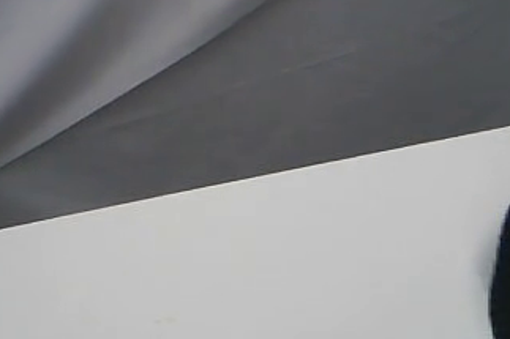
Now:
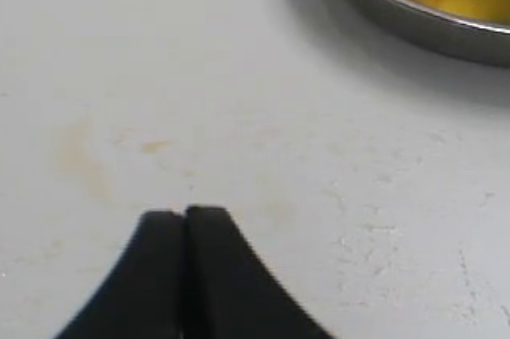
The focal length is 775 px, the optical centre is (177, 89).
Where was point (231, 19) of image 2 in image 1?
out of view
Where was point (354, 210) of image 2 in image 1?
out of view
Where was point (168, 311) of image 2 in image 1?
on the gripper
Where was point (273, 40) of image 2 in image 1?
out of view
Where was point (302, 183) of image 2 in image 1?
out of view
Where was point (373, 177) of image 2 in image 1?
out of view
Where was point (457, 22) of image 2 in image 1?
out of view
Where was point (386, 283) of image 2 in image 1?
out of view
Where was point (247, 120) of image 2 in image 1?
out of view
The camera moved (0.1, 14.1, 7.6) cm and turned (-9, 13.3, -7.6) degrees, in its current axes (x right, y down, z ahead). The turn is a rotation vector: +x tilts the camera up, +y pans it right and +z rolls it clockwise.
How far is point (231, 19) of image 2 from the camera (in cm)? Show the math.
Match in image 1: out of view, so can't triangulate
Estimated depth ≈ 48.2 cm
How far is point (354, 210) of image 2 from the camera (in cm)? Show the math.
Match in image 1: out of view, so can't triangulate
Estimated depth ≈ 35.8 cm
